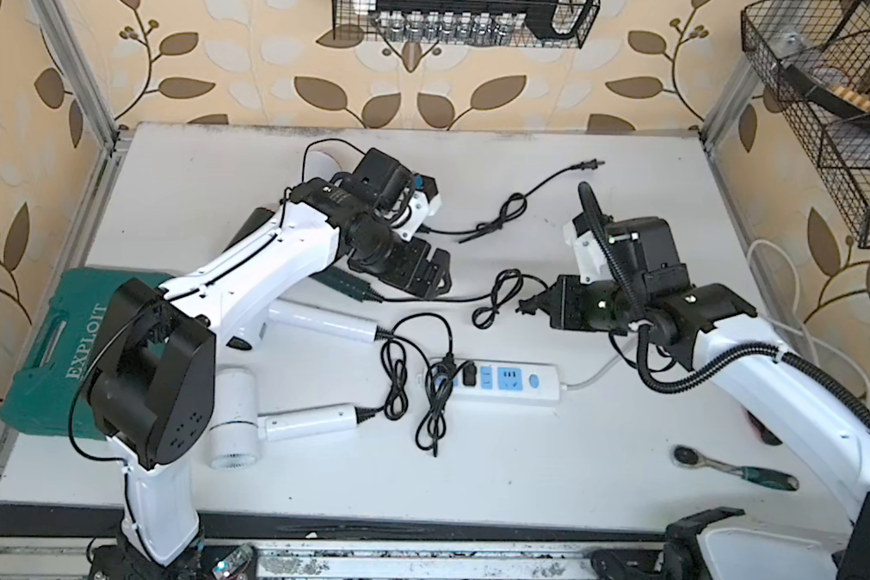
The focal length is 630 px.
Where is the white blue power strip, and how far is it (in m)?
(514, 381), 0.887 m
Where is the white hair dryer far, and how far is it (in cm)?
(515, 206), 111.2 cm
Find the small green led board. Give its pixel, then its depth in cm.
(240, 558), 76.0 cm
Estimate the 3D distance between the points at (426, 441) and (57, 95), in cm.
85.7
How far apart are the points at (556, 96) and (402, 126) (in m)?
0.300
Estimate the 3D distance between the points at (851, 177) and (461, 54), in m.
0.625
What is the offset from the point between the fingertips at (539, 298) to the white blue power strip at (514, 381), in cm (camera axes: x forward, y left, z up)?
2.9, 2.7, -12.2
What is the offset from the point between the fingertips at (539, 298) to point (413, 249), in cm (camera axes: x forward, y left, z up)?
-7.8, 17.5, 7.2
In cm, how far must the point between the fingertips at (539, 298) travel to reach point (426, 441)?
24.5
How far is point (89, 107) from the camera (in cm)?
121.2
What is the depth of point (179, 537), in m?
0.638
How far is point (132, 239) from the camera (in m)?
1.100
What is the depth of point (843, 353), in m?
0.908
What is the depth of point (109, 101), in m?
1.222
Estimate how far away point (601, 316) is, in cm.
72.2
